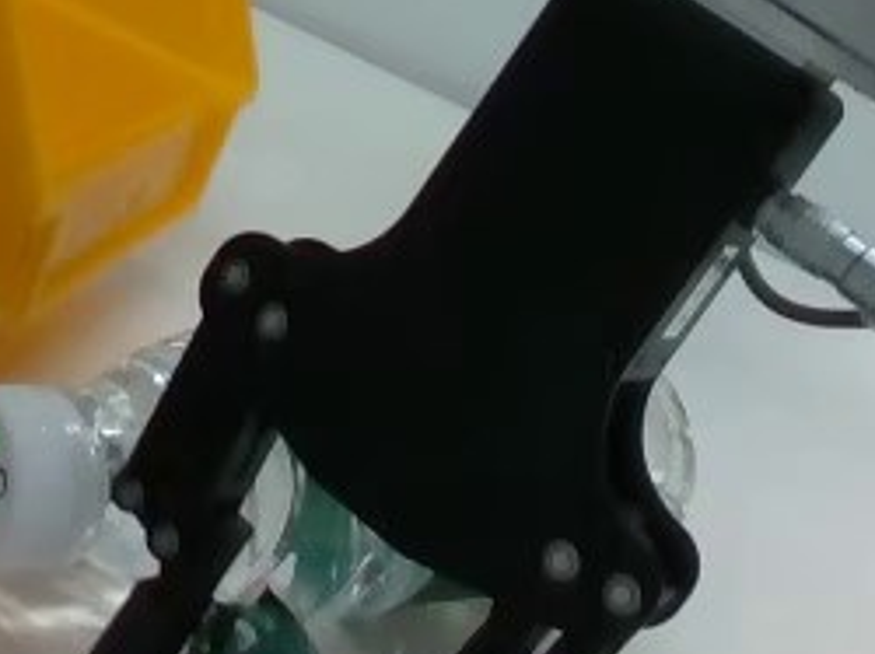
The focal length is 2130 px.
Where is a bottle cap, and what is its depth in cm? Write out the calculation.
Location: (15, 480)
Edges: (15, 386), (15, 571)
Size in the image = 571 - 386 = 185 px
Physical size ≈ 3.2 cm
Depth = focal length * physical size / size in the image = 2130 * 3.2 / 185 = 36.8 cm
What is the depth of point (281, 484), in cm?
39.9
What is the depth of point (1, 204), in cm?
42.7
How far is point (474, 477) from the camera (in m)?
0.322
